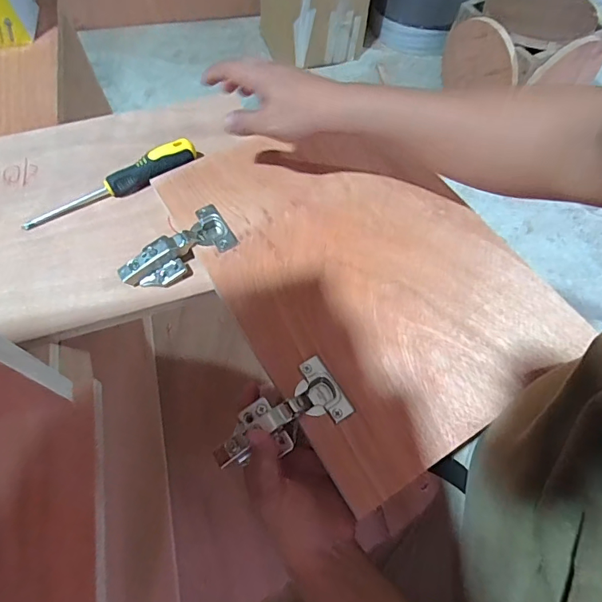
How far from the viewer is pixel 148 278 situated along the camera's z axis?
46.3 centimetres

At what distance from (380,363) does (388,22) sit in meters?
1.423

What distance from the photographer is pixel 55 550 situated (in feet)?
1.164

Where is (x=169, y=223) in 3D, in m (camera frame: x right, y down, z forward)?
(-0.148, -0.087, 0.498)

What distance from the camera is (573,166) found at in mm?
377

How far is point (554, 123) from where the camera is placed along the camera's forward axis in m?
0.380

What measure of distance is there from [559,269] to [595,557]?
3.366 feet

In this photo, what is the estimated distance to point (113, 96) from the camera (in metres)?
1.363

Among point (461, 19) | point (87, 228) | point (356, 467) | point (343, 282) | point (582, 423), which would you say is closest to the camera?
point (582, 423)

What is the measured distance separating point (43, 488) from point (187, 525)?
1.482 ft

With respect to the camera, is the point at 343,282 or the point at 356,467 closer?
the point at 356,467

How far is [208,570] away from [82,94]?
0.840m

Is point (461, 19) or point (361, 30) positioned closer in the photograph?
point (461, 19)

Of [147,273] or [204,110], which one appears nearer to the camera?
[147,273]

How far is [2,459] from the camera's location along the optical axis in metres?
0.378

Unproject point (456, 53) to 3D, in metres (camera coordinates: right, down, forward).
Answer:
(0.426, -0.676, 1.212)

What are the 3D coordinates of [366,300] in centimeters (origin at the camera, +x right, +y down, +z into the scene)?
(6.5, 0.0, 43.8)

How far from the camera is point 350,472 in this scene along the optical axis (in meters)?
0.365

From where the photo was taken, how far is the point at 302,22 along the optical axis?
1.288 m

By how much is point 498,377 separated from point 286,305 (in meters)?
0.206

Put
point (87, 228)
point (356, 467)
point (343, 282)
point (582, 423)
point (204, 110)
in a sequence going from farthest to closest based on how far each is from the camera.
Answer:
point (204, 110)
point (87, 228)
point (343, 282)
point (356, 467)
point (582, 423)

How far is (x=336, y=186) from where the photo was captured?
0.504 meters

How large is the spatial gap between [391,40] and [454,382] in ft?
4.706
